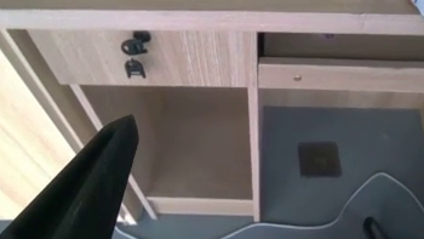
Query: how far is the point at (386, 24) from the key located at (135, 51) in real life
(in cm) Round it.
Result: ~30 cm
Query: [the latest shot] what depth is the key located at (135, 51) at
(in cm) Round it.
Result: ~50 cm
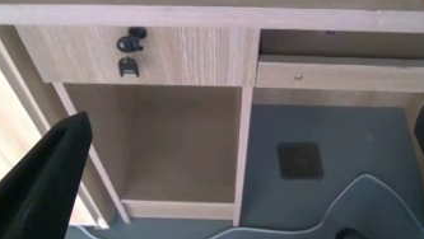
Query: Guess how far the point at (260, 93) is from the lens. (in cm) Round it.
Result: ~122 cm
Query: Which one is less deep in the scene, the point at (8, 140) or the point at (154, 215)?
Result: The point at (8, 140)
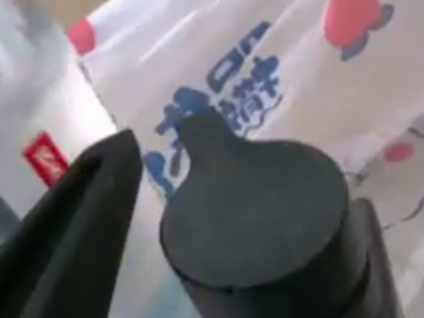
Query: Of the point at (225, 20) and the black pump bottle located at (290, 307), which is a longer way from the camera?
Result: The point at (225, 20)
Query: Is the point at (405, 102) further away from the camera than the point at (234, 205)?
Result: Yes
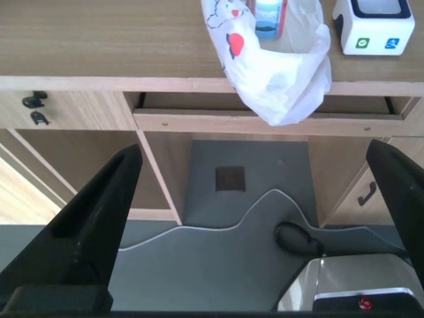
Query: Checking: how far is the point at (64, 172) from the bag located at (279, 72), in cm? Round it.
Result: ~67 cm
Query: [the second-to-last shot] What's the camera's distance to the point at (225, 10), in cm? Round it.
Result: ~23 cm
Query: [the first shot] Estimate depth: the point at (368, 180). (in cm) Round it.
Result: ~107 cm
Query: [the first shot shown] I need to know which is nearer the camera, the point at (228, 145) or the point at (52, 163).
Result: The point at (52, 163)
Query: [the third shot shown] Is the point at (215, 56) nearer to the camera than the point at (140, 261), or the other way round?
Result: The point at (140, 261)
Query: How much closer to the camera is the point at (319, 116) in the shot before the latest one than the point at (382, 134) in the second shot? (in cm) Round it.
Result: 92 cm
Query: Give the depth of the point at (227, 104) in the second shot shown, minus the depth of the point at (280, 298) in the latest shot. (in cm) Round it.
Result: 23 cm
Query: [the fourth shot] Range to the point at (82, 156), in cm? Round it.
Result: ~89 cm
